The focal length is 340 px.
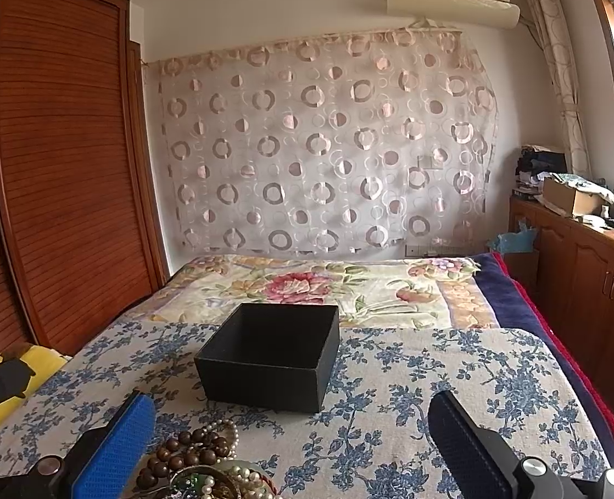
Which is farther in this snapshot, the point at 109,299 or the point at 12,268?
the point at 109,299

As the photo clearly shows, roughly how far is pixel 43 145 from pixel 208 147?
1457 mm

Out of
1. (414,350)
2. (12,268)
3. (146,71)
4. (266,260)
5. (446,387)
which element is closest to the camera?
(446,387)

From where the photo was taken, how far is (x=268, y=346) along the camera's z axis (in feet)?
1.370

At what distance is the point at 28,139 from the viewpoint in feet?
2.457

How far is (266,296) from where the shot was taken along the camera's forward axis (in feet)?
4.246

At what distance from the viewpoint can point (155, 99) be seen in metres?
2.155

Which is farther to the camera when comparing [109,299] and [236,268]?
[236,268]

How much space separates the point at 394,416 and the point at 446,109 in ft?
6.972

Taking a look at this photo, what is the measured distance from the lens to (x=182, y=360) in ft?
1.339

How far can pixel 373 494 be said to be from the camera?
0.206 m

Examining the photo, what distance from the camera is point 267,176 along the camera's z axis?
87.83 inches

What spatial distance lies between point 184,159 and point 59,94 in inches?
55.41

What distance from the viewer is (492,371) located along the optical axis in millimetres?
328

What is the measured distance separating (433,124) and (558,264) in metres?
1.134

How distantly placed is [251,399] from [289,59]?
219.9 centimetres

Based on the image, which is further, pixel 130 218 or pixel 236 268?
pixel 236 268

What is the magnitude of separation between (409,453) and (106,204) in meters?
1.322

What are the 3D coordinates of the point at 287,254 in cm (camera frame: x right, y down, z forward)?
(-13.6, 3.6, 236.4)

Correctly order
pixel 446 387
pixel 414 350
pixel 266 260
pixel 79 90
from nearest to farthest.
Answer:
pixel 446 387 < pixel 414 350 < pixel 79 90 < pixel 266 260

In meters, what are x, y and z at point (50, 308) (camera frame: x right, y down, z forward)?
(-0.814, 0.155, 0.836)

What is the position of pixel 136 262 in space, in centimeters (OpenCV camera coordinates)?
(-74.1, 4.0, 134.7)

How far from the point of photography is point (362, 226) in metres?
2.245
